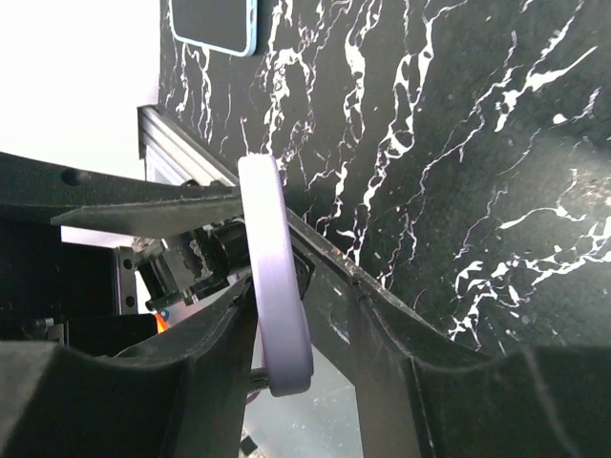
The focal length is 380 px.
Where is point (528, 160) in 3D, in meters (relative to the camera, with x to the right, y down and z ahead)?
(0.144, -0.047, 0.241)

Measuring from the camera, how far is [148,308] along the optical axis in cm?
38.7

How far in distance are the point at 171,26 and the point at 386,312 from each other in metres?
0.505

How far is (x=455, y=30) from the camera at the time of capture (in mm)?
246

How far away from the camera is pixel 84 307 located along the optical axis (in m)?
0.172

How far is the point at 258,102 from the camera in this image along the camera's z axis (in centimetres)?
40.5

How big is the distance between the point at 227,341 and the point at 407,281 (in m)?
0.277

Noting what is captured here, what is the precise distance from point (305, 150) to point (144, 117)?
367 millimetres

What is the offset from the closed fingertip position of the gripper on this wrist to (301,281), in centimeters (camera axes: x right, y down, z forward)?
(-0.4, 3.8, 30.0)

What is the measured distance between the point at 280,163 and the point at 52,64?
1.112 ft

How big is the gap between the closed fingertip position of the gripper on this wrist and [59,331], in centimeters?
10.5

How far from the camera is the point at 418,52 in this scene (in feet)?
0.879

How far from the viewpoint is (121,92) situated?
1.841ft

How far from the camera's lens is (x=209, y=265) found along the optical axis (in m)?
0.397

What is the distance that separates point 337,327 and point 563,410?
1.357 feet

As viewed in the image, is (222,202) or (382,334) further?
(222,202)

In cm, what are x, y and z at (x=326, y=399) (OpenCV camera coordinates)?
(2.8, 22.0, 49.3)

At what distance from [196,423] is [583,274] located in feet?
0.868

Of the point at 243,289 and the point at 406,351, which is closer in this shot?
the point at 406,351

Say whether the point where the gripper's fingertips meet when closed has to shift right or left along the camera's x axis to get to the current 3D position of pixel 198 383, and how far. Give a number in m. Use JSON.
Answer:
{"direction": "left", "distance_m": 0.017}

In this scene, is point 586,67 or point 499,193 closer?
point 586,67

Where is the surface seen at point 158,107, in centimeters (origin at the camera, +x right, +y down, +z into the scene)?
(-22.9, -19.4, 57.6)

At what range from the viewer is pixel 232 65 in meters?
0.414

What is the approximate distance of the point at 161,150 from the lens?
1.985 feet

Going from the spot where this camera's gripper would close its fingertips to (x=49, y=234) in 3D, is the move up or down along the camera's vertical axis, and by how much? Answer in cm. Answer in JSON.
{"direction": "up", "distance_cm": 1.9}

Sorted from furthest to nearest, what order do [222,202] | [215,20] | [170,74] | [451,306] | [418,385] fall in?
[170,74], [215,20], [451,306], [222,202], [418,385]

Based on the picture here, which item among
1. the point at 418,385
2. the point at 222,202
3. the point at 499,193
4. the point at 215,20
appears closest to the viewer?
the point at 418,385
